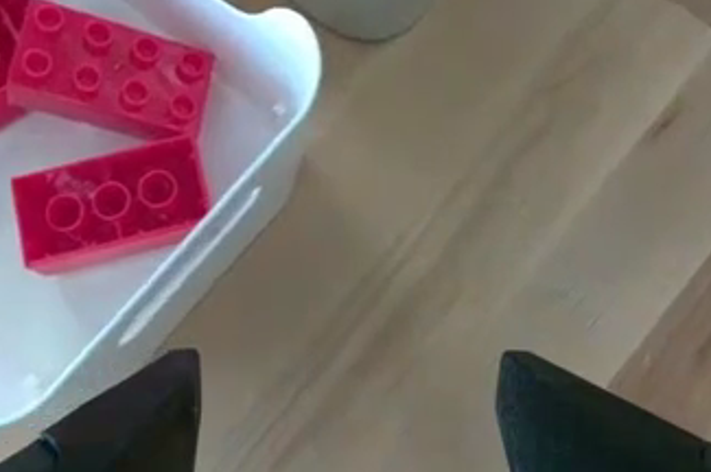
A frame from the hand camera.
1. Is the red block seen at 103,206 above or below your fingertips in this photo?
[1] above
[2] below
1
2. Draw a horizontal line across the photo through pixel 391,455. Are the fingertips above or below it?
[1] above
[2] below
1
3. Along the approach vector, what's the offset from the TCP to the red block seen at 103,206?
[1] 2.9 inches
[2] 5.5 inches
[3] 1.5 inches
2
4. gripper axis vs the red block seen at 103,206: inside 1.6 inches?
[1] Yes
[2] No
2
